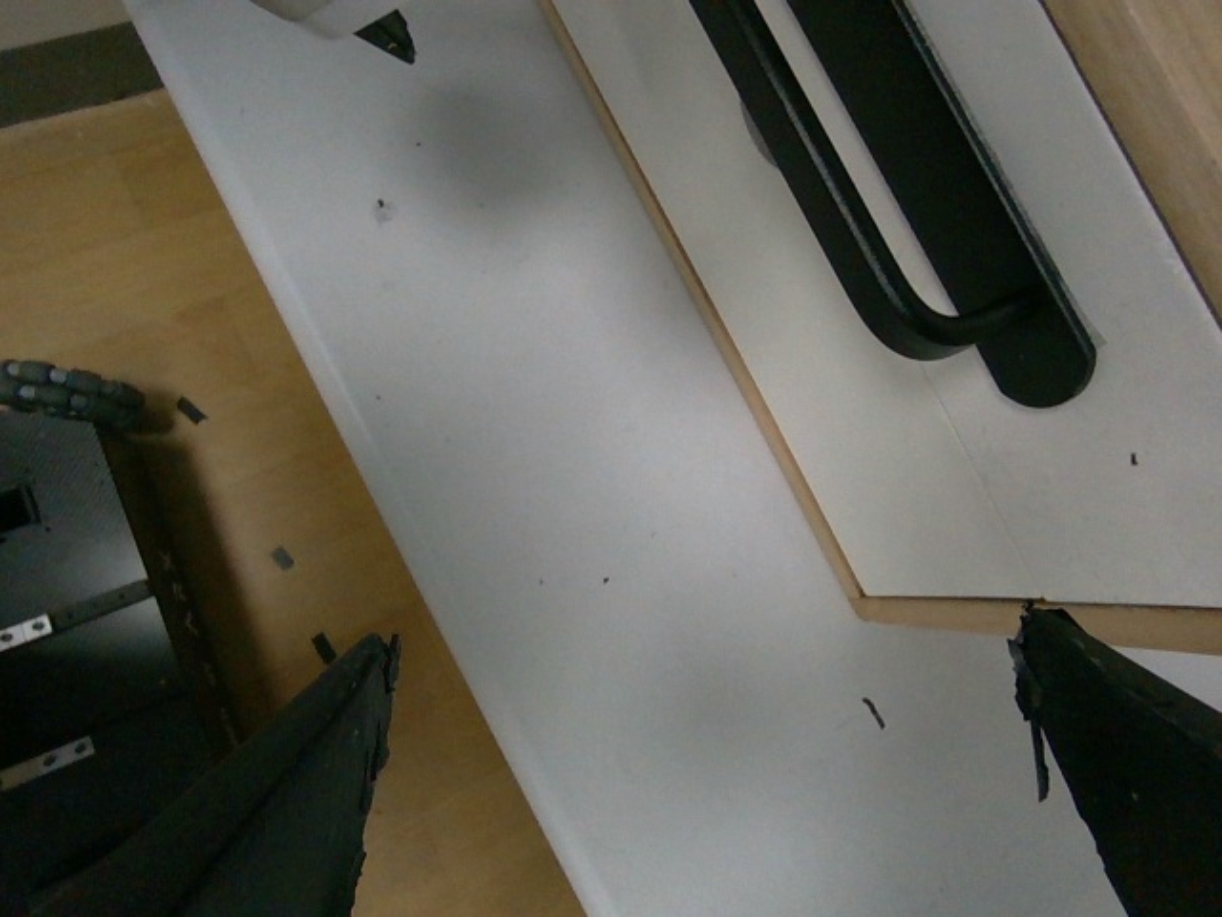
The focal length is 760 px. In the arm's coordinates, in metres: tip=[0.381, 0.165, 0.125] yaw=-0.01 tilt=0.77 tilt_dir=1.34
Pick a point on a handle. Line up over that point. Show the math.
Handle: at (999, 277)
Where the gripper would land: (512, 635)
Error right in the picture: about 0.090 m
Error up in the picture: about 0.082 m
Picture right, in the arm's axes = (cos(yaw), sin(yaw)) = (cos(-0.01), sin(-0.01)) = (1.000, -0.010)
Picture up, in the arm's axes = (-sin(yaw), cos(yaw)) = (0.010, 1.000)
Move = error right * picture right + error up * picture up = 0.090 * (1.000, -0.010) + 0.082 * (0.010, 1.000) = (0.091, 0.081) m
Target = tip + move = (0.381, 0.165) + (0.091, 0.081) = (0.472, 0.246) m
Length of the move = sqrt(0.091^2 + 0.081^2) = 0.122 m
Already lined up (within 0.02 m)? 0.122 >= 0.02, so no
